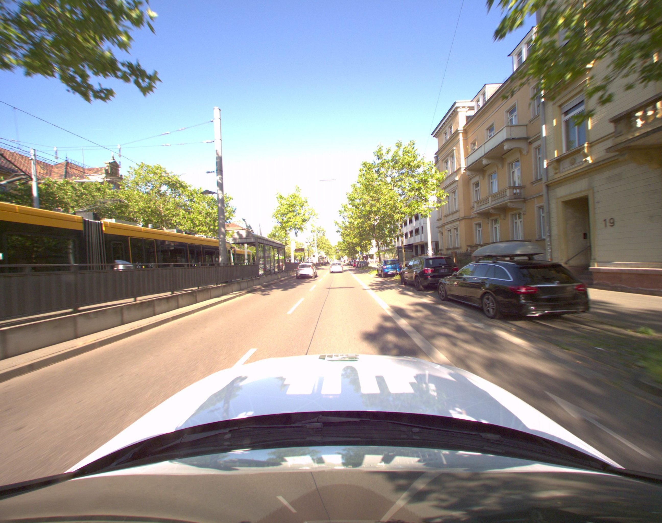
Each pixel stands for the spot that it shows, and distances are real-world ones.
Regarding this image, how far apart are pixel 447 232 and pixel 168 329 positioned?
1149 inches

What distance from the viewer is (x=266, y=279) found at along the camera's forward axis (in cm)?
1722

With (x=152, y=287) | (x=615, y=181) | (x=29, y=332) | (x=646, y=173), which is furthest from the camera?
(x=615, y=181)

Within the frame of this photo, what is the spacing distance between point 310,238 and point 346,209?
42.9m

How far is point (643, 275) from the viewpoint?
25.9 feet

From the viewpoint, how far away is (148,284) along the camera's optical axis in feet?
22.3

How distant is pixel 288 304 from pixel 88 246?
24.8 ft

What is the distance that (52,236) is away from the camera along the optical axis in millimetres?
7818

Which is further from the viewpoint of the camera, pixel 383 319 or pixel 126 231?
pixel 126 231

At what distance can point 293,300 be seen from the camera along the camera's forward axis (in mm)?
9749

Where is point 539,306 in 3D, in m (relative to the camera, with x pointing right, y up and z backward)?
(4.32, -0.97, -5.26)

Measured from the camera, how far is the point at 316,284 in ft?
54.4

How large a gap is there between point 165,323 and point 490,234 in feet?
79.8

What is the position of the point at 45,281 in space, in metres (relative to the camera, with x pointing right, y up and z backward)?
(-5.19, -0.38, -4.43)

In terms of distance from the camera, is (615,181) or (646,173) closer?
(646,173)

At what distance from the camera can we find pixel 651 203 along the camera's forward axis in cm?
759

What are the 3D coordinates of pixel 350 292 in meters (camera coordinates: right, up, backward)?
(0.72, -1.55, -12.22)

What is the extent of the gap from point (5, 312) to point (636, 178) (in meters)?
15.7

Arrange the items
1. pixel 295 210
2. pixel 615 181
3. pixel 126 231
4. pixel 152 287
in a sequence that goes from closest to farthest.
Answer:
pixel 152 287 → pixel 615 181 → pixel 126 231 → pixel 295 210

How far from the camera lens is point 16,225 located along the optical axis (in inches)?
273

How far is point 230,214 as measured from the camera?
33.0 metres

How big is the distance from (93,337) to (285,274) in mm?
18692

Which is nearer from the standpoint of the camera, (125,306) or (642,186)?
(125,306)
